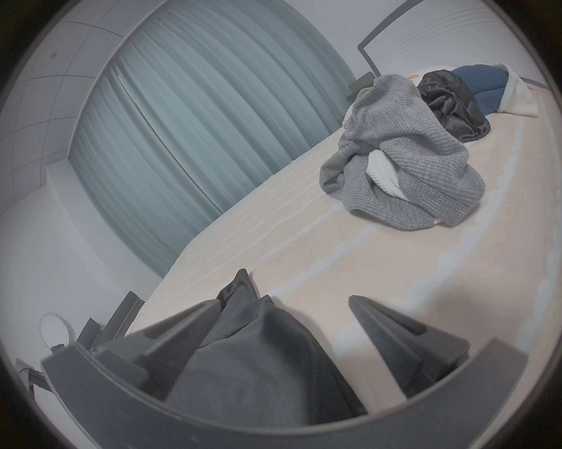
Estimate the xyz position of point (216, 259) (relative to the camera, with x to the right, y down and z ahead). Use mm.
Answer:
(-172, 94, 385)

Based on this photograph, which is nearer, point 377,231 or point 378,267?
point 378,267

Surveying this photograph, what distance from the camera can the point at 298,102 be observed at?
40.22 inches

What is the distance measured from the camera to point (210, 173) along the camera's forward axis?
123.6 cm

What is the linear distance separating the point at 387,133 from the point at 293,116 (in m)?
1.231

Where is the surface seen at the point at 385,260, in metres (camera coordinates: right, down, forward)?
(0.085, 0.030, 0.107)

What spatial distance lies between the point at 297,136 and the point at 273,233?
1.143 meters

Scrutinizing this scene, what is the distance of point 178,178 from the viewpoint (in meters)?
1.253

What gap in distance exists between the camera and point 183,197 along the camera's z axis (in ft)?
4.418

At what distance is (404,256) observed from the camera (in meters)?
0.097

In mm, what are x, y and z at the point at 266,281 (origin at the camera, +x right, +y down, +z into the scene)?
(-17, 72, 183)

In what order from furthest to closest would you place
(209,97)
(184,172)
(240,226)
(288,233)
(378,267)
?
(184,172) → (209,97) → (240,226) → (288,233) → (378,267)

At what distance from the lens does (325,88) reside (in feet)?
3.295

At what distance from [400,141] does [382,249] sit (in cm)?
10.0

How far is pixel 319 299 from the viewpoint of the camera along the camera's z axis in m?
0.120

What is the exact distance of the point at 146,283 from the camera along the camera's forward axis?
1703 millimetres

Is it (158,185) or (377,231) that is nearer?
(377,231)

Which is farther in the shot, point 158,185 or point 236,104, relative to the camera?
point 158,185

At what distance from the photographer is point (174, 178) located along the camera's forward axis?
1.253m

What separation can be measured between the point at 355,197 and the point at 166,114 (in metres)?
1.600

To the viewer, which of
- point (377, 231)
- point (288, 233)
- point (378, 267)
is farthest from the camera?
point (288, 233)

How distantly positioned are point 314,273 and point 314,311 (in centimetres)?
4.1

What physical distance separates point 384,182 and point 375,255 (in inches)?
2.87
